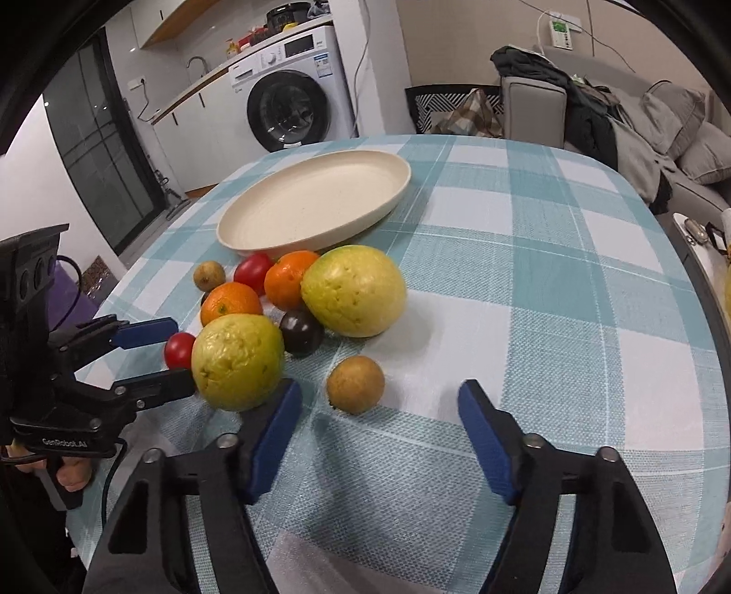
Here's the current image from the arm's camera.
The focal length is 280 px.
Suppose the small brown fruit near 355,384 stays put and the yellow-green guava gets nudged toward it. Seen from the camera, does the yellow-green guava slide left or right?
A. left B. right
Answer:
B
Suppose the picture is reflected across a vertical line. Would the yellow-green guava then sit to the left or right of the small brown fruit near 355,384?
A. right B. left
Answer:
A
